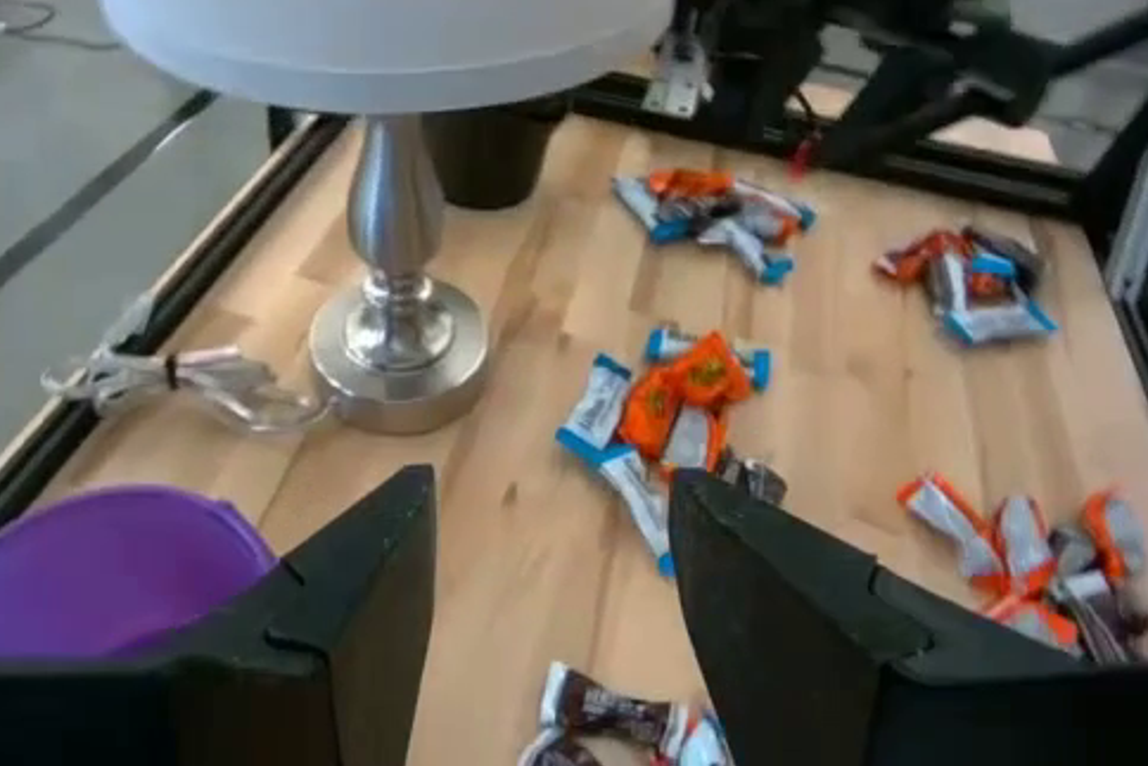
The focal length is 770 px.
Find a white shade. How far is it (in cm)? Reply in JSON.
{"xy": [345, 22], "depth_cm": 25.6}
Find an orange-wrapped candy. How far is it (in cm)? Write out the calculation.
Location: (708, 373)
Edges: (696, 348), (723, 403)
Apparent span = sqrt((723 - 696)^2 + (403 - 348)^2) = 61 px
True span: about 4.6 cm
Depth = focal length * true span / apparent span = 770 * 4.6 / 61 = 58.1 cm
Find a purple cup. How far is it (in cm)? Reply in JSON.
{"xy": [112, 567], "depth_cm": 38.0}
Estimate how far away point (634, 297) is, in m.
0.631
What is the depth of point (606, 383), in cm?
54.5
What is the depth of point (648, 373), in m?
0.564
